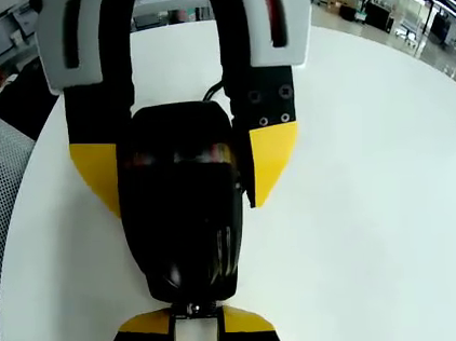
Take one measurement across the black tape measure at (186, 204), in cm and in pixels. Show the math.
True size ≈ 4.4 cm
Opposite edges: (120, 209), (241, 200)
Size in the image = sqrt((241 - 120)^2 + (209 - 200)^2) = 121 px
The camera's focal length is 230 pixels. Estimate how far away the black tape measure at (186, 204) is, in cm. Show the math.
Depth = focal length * true size / size in the image = 230 * 4.4 / 121 = 8.4 cm
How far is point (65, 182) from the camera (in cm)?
17.2
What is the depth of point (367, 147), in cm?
16.8
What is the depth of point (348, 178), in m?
0.155
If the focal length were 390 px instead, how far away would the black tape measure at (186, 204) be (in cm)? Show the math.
Depth = focal length * true size / size in the image = 390 * 4.4 / 121 = 14.2 cm
